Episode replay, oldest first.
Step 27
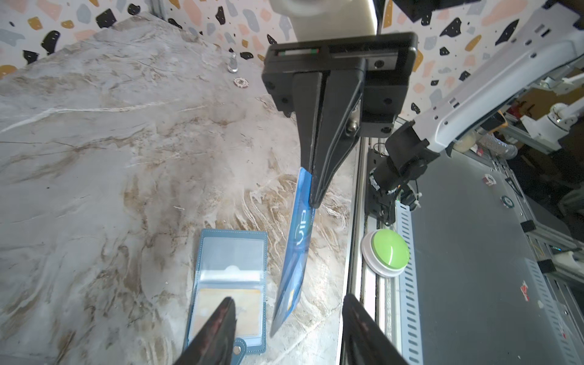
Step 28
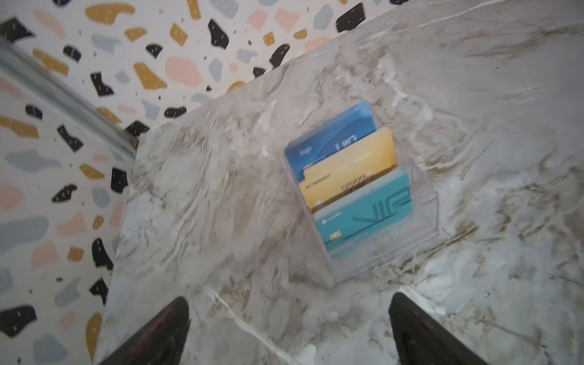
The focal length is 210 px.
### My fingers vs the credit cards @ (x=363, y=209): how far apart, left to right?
Right by 65 mm

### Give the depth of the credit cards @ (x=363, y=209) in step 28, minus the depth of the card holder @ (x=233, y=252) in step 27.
-139 mm

